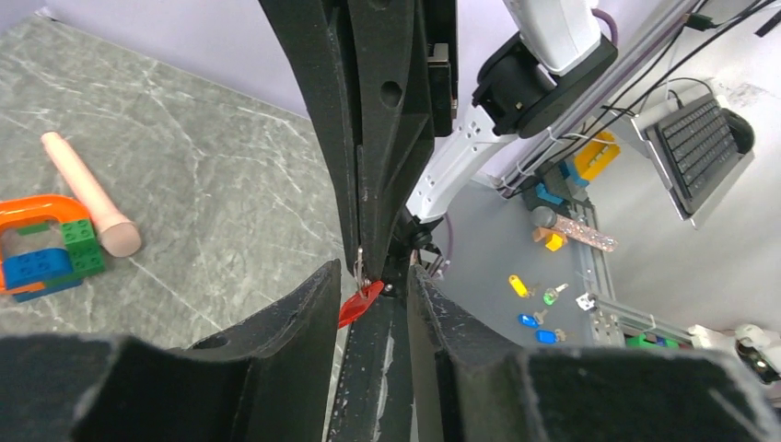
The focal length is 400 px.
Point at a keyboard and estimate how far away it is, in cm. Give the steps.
Location: (693, 135)
Edges: (679, 111), (715, 187)
Apparent size = √((715 - 679)² + (187 - 111)²) = 84 px
Real size ≈ 13.9 cm
Depth = focal length × real size / apparent size = 400 × 13.9 / 84 = 66.2 cm
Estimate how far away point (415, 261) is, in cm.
72.0
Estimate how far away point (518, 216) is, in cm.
92.1
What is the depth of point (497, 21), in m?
0.667
